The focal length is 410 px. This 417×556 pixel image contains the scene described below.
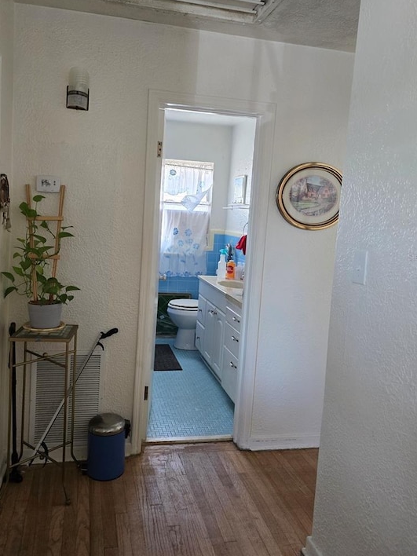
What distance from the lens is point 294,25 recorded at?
6.77ft

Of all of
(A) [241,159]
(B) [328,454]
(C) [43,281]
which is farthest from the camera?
(A) [241,159]

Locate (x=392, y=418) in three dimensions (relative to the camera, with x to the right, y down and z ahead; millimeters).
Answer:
(571, 434, 1309)

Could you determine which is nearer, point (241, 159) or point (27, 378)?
point (27, 378)

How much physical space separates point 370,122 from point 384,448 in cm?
110

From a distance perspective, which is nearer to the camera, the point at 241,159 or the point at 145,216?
the point at 145,216

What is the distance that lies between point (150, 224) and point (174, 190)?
2.55 meters

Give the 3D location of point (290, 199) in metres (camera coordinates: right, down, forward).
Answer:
(0.49, -0.47, 2.41)

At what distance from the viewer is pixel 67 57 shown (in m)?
2.04

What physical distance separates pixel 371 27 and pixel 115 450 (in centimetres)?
222

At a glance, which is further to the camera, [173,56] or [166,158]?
[166,158]

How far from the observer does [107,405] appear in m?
2.37

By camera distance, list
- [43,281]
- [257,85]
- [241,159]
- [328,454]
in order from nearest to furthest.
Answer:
1. [328,454]
2. [43,281]
3. [257,85]
4. [241,159]

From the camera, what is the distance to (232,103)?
2.29 m

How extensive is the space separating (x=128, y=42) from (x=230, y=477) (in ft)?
7.92

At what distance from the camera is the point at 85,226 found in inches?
86.1

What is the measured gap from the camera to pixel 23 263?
1.88 metres

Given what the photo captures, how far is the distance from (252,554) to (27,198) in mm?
1960

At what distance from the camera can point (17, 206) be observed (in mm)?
2076

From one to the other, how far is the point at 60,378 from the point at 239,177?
9.73ft

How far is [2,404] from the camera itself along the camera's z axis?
208 centimetres

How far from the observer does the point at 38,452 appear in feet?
7.24

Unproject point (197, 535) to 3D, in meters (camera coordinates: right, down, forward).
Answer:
(-0.05, 1.12, 1.84)
